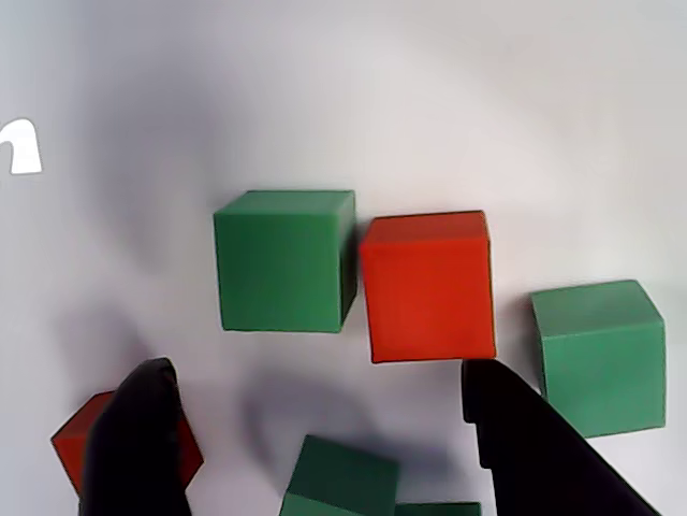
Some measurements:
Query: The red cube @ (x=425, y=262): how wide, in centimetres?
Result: 2 centimetres
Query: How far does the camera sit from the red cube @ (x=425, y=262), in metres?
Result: 0.10 metres
